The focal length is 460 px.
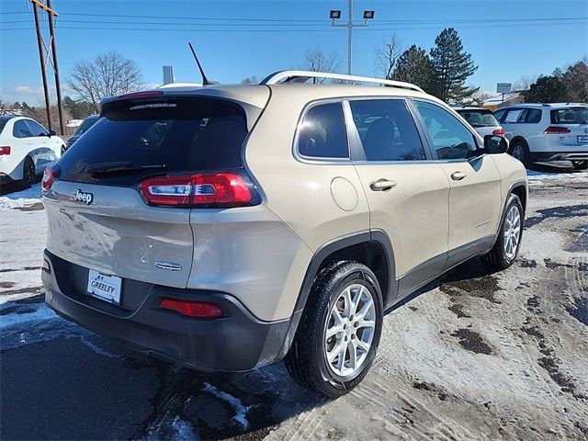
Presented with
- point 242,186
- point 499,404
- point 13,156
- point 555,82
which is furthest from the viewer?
point 555,82

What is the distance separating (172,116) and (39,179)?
959cm

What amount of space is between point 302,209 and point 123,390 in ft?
5.17

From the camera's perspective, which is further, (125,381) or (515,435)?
(125,381)

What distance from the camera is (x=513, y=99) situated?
56312mm

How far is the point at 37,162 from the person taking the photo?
10203mm

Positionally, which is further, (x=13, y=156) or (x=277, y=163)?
(x=13, y=156)

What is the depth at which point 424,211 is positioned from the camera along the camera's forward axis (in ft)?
10.6

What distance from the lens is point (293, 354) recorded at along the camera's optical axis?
2.50 m

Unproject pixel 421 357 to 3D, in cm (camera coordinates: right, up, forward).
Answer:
(87, -94, 315)

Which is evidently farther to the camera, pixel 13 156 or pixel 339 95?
pixel 13 156

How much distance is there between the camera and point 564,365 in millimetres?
3053

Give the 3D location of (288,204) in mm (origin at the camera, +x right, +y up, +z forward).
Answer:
(-29, 78, 2232)

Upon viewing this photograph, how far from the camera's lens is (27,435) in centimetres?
240

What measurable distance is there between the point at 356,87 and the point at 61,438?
266cm

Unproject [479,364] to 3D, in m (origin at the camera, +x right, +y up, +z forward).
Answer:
(1.23, -0.95, 3.06)

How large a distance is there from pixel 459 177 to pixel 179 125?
231 cm

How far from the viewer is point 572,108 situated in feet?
39.3

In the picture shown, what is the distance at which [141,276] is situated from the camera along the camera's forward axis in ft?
7.34

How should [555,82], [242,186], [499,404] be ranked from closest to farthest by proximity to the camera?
[242,186] → [499,404] → [555,82]

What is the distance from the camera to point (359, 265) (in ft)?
8.95

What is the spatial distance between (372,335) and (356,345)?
158 millimetres

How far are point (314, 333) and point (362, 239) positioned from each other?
61cm
